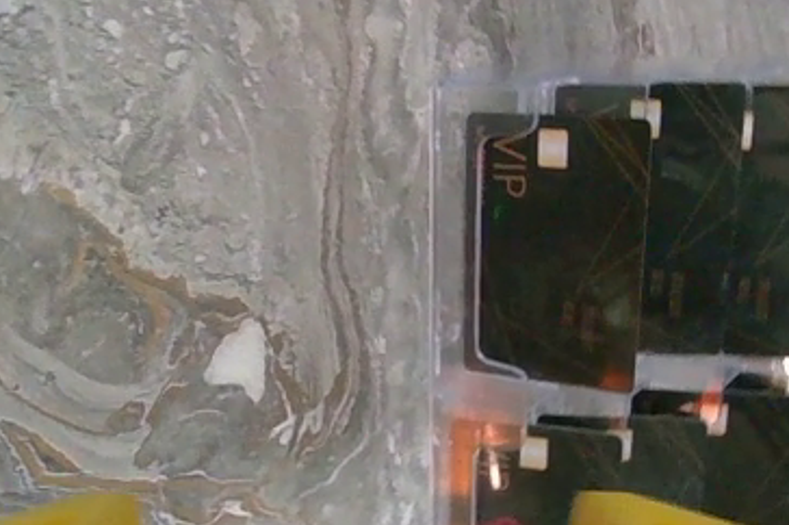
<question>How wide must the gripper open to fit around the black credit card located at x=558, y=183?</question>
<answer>~5 cm</answer>
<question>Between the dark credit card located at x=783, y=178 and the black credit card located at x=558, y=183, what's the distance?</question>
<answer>~7 cm</answer>
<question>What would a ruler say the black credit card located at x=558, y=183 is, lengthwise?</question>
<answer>~8 cm</answer>
